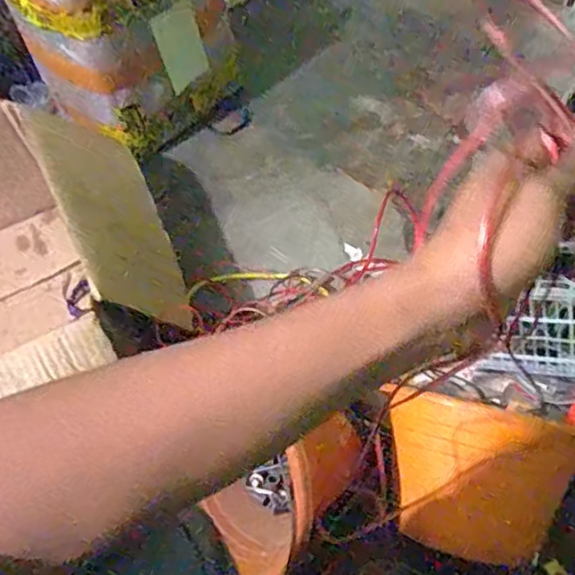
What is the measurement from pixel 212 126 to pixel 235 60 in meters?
0.135

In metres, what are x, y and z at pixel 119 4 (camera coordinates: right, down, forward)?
(-0.265, -0.456, 1.032)

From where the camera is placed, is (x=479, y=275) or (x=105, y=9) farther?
(x=105, y=9)

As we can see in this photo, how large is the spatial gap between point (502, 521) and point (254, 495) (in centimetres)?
30.4

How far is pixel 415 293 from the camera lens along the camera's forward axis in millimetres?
265

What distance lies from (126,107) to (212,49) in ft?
0.666

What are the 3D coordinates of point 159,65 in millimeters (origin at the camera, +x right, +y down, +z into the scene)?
(-225, -398, 1136)

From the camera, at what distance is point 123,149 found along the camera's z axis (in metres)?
1.174

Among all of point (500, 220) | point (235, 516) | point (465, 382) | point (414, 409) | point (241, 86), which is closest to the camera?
point (500, 220)

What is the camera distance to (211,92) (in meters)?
1.229

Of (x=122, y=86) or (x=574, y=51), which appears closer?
(x=122, y=86)

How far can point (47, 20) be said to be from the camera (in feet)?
3.332

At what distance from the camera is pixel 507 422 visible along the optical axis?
56.7cm

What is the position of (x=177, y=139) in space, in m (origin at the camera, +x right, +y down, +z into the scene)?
(-0.212, -0.292, 1.238)

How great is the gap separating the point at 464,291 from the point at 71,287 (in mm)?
852

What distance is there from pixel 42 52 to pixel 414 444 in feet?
2.924

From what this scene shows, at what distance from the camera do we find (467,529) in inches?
25.36

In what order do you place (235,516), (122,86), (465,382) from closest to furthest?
(235,516), (465,382), (122,86)

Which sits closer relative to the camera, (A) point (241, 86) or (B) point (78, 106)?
(B) point (78, 106)

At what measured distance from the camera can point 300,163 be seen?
3.886 feet

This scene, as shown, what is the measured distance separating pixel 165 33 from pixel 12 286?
1.680 ft

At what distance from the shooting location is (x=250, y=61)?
124.3 cm

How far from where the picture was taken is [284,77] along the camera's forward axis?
1.285 metres
